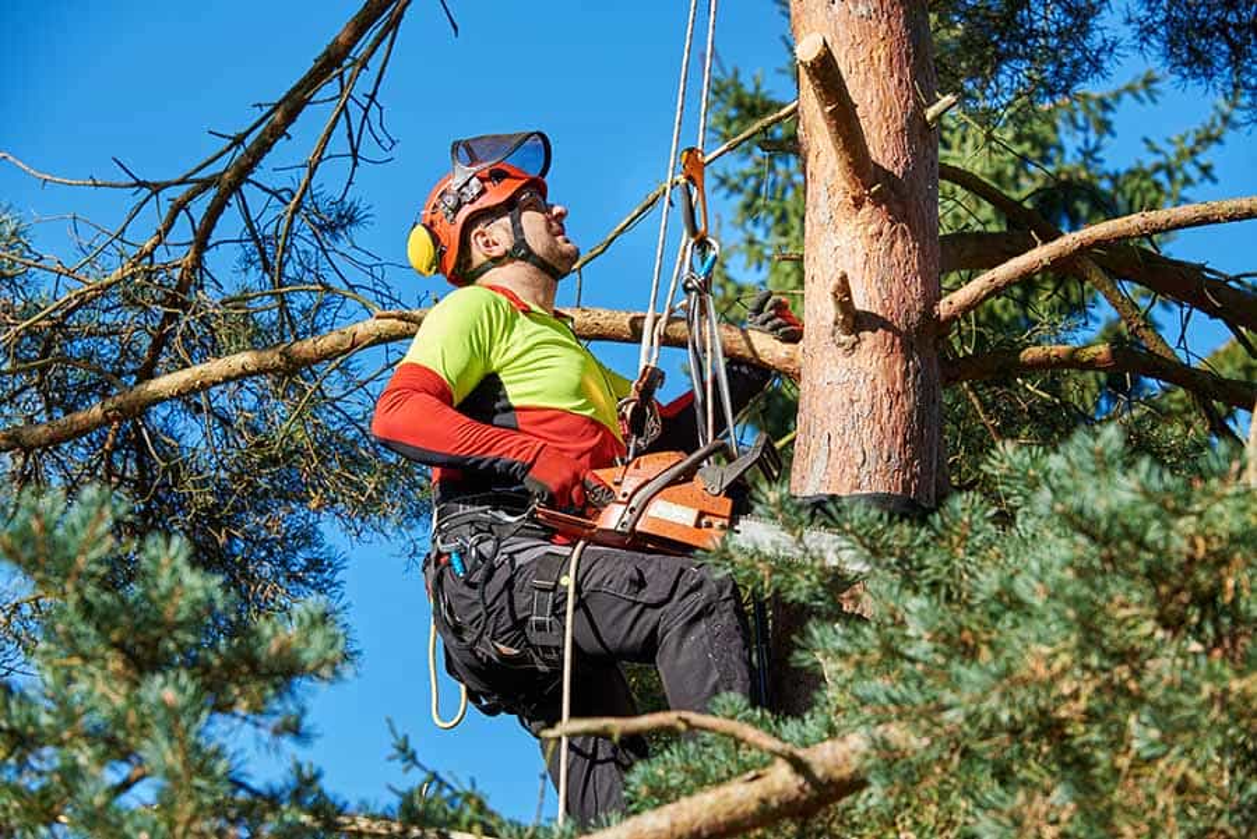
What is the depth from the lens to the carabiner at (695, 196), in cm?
700.3
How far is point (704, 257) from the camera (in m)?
6.89
